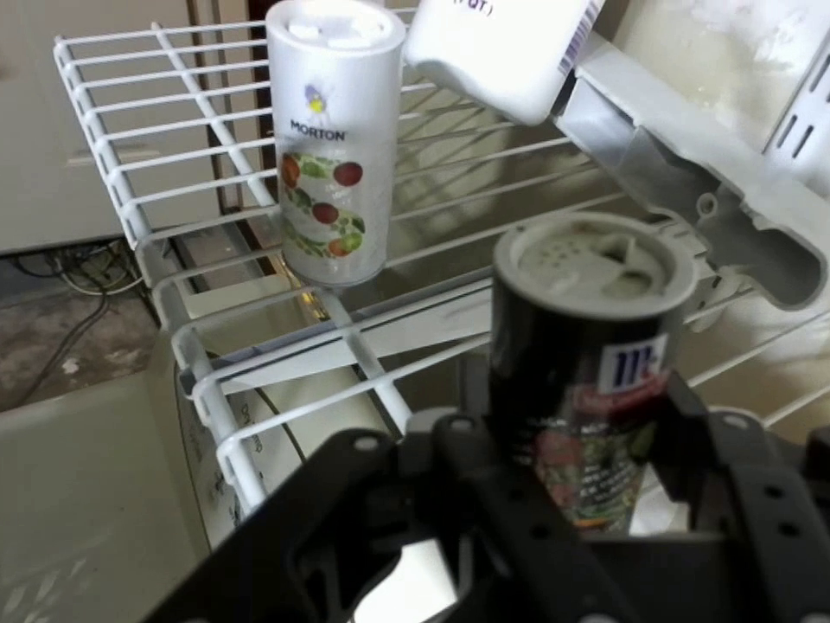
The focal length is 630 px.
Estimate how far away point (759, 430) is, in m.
0.124
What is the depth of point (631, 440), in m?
0.135
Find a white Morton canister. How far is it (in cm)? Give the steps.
Location: (337, 148)
Opposite edges: (275, 144), (396, 144)
Size in the image = 396 - 275 = 121 px
Physical size ≈ 3.9 cm
Distance from the camera = focal length * physical size / size in the image = 630 * 3.9 / 121 = 20.3 cm
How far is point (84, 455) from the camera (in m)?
0.506
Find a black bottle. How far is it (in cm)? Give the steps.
Location: (554, 363)
Opposite edges: (490, 343), (664, 389)
Size in the image = sqrt((664 - 490)^2 + (389 - 343)^2) = 180 px
Physical size ≈ 3.7 cm
Distance from the camera = focal length * physical size / size in the image = 630 * 3.7 / 180 = 12.9 cm
